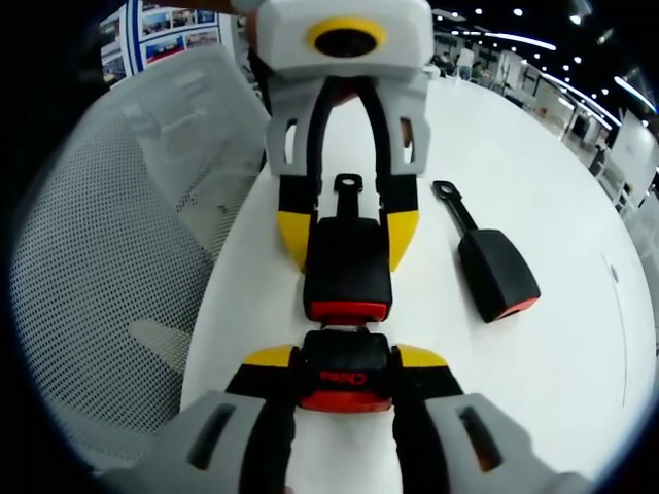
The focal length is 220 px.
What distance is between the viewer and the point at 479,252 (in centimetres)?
13.9

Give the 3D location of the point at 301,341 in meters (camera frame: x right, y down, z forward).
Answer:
(-0.023, 0.057, 0.132)

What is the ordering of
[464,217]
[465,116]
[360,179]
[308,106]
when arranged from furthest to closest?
[465,116]
[360,179]
[464,217]
[308,106]

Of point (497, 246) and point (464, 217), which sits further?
point (464, 217)

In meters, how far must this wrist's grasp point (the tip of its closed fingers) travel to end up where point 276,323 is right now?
0.048

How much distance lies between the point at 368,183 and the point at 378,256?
0.111 m

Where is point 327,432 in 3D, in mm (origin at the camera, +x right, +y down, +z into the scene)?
(-5, 108, 98)

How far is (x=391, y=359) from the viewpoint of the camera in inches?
4.01

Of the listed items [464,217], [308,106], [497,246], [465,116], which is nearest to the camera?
[308,106]

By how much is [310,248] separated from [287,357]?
0.072 m

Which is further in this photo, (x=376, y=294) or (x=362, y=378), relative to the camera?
(x=376, y=294)

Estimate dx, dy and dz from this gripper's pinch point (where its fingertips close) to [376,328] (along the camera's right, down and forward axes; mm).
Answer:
(22, -12, 10)

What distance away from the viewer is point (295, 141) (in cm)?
11.2

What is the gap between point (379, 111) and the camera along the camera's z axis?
0.345ft

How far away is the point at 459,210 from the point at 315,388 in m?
0.194

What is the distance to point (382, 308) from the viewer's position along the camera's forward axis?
0.386 ft

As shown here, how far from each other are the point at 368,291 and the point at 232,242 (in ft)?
0.421

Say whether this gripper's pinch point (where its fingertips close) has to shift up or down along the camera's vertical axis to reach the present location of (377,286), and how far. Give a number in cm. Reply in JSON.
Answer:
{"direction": "up", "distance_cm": 4.2}

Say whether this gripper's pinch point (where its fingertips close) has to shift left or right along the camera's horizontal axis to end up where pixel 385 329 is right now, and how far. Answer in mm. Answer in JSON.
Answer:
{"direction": "right", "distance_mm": 28}

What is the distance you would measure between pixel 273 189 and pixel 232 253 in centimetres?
8.3

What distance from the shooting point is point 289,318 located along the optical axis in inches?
5.54

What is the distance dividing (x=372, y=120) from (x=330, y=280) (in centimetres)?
10.2

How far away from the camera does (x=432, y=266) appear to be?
0.161 m

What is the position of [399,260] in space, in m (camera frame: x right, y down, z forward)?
(0.042, 0.005, 0.143)

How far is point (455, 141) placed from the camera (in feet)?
0.957

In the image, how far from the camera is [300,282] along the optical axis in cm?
15.6

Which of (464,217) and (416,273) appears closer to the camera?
(416,273)
